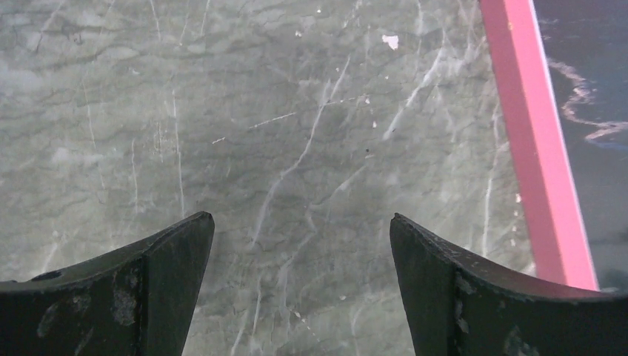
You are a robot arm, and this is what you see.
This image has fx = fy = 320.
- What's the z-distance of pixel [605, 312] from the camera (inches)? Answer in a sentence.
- From the lens, pixel [605, 312] is about 1.7 in away.
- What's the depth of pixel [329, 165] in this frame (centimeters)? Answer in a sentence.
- In camera coordinates, pixel [329, 165] has a depth of 19.0 cm.
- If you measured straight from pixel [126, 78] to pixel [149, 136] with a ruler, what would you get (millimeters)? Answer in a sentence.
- Pixel [149, 136] lies at a distance from pixel [126, 78] of about 36 mm.
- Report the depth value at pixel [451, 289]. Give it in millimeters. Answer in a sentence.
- In camera coordinates, pixel [451, 289] has a depth of 83 mm.
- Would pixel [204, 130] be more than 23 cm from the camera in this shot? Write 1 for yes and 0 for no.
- 0
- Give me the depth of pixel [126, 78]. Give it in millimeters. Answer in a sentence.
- In camera coordinates, pixel [126, 78] has a depth of 175 mm.
